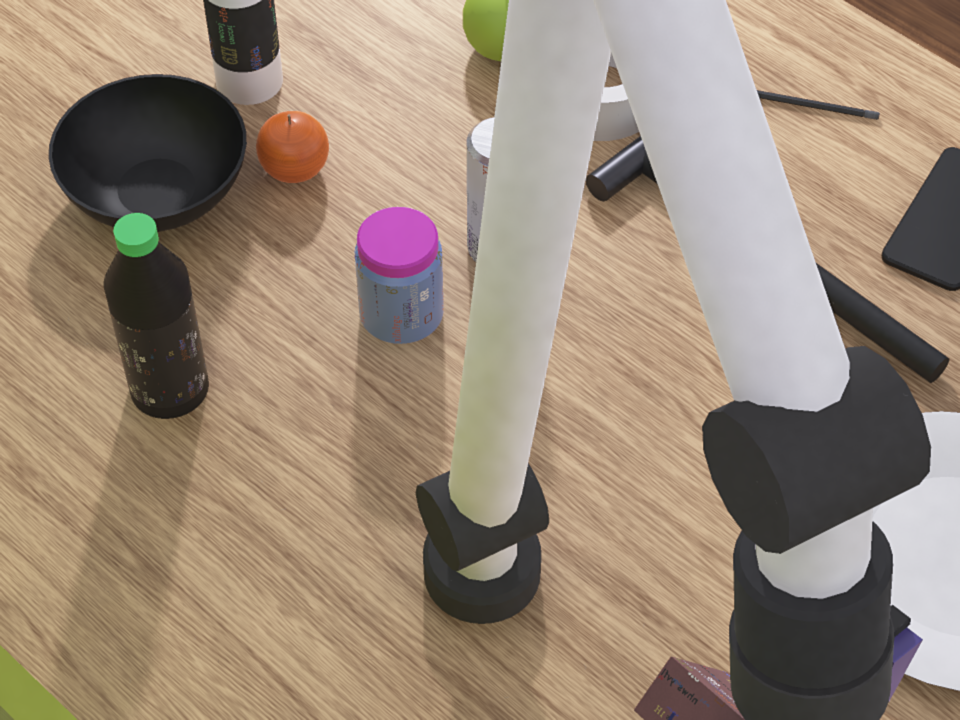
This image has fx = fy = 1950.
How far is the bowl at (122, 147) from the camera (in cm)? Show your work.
Real span ≈ 16.0 cm
Endpoints: (50, 140), (242, 161)
Span in pixels = √((242 − 50)² + (161 − 140)²) = 193 px
Depth = focal length × real span ÷ span in pixels = 1950 × 16.0 ÷ 193 = 161.7 cm
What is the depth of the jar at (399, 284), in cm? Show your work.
Real span ≈ 11.2 cm
Endpoints: (395, 207), (403, 343)
Span in pixels = √((403 − 395)² + (343 − 207)²) = 136 px
Depth = focal length × real span ÷ span in pixels = 1950 × 11.2 ÷ 136 = 160.6 cm
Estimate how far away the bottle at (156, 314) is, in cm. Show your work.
Real span ≈ 6.1 cm
Endpoints: (113, 325), (194, 306)
Span in pixels = √((194 − 113)² + (325 − 306)²) = 83 px
Depth = focal length × real span ÷ span in pixels = 1950 × 6.1 ÷ 83 = 143.3 cm
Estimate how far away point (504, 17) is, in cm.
170.0
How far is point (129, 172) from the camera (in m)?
1.670
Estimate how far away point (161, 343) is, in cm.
144.5
